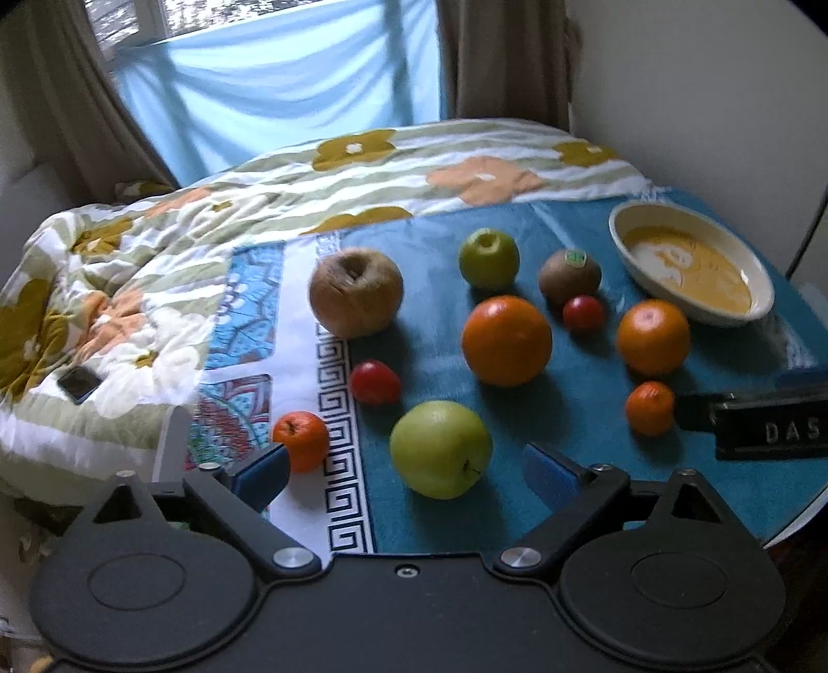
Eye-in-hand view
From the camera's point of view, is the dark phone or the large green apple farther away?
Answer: dark phone
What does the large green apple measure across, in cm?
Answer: 5.4
